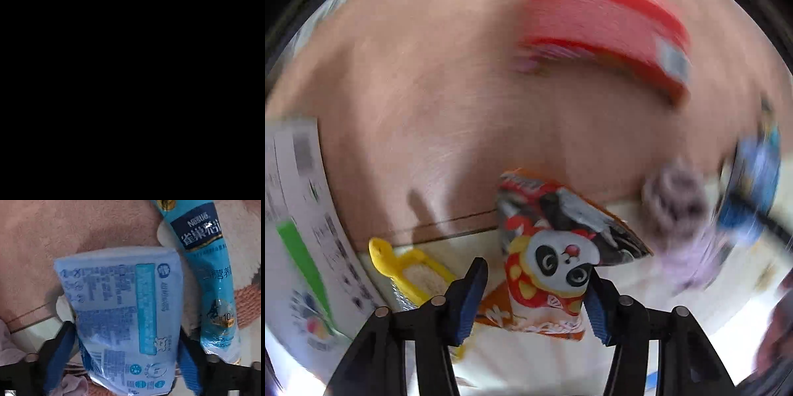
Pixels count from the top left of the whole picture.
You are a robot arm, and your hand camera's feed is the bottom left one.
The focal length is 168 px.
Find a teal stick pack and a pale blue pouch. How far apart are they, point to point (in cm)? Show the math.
Teal stick pack: at (202, 247), depth ≈ 10.4 cm
Pale blue pouch: at (122, 313), depth ≈ 8.9 cm
Gap in the image plane ≈ 6.8 cm
Depth gap = 10.4 - 8.9 = 1.5 cm
Distance = √(gap in the image plane² + depth gap²) = √(6.8² + 1.5²) = 7.0 cm
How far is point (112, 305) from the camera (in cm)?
8.8
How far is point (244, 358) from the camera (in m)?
0.133
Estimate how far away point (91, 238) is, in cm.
13.0
